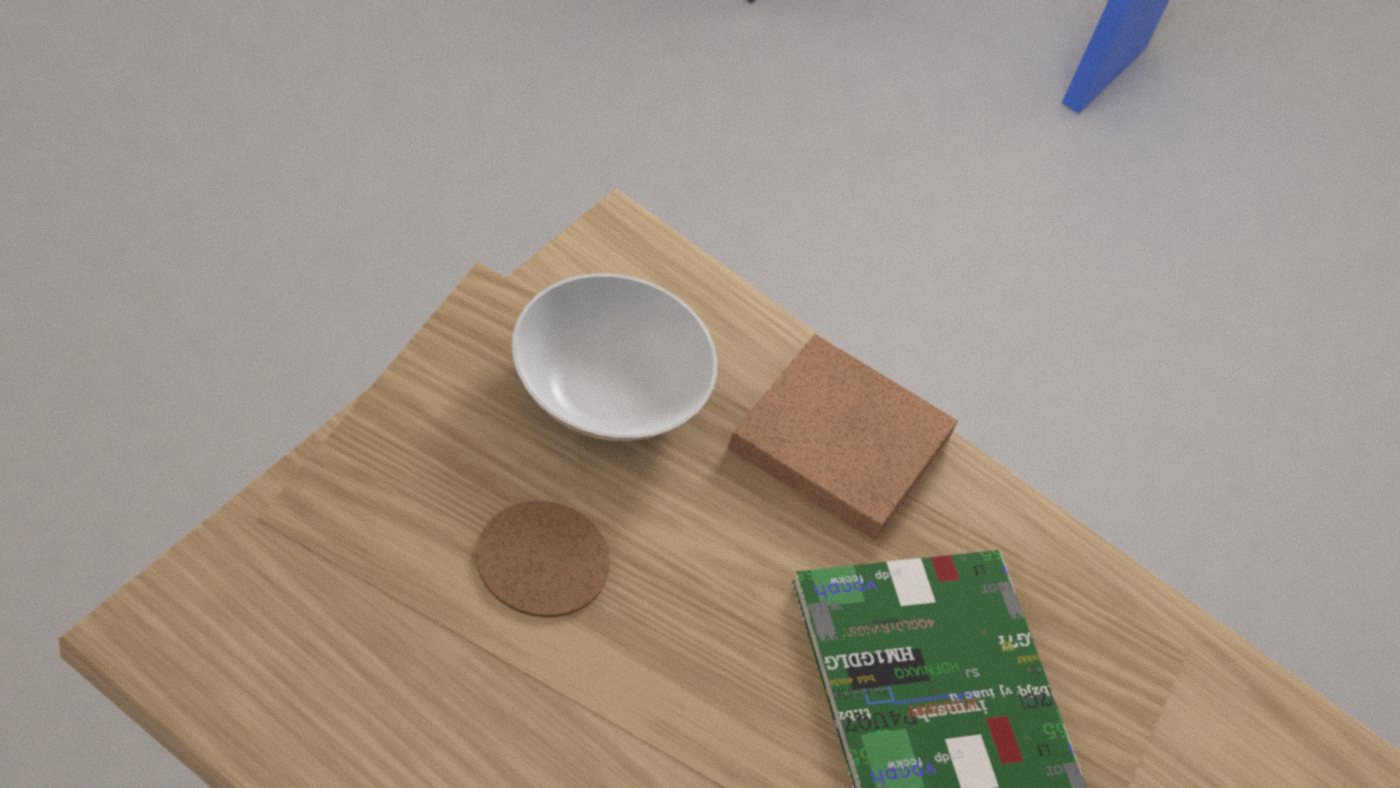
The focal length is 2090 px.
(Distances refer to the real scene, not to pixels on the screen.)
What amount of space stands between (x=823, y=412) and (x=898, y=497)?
3.53 inches

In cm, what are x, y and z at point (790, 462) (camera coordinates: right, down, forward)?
(6.7, 5.1, 155.4)

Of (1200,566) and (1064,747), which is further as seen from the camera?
(1200,566)

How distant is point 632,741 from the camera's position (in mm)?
1415

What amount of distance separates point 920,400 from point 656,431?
223 millimetres

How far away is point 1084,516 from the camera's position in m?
2.75

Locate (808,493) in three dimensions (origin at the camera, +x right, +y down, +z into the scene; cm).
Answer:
(8.1, 7.4, 155.8)

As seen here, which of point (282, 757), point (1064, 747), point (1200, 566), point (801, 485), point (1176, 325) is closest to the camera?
point (282, 757)

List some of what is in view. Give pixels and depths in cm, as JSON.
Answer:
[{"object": "bowl", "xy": [614, 356], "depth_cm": 160.6}]

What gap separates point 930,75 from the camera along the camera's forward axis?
10.516 feet

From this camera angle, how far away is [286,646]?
1.41 metres

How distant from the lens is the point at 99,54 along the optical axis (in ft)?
9.55

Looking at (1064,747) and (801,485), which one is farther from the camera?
(801,485)

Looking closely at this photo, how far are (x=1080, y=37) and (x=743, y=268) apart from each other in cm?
79.7

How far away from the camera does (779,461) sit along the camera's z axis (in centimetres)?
155.3

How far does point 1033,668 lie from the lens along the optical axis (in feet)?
4.90

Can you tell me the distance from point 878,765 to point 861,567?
0.16 m

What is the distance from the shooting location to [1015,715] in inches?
57.79
